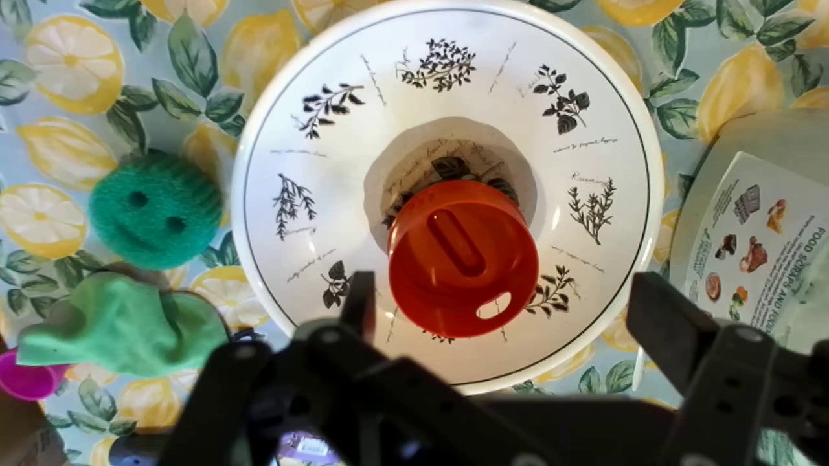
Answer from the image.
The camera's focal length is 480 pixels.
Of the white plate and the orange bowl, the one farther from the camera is the orange bowl.
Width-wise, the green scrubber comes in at 10.3cm.
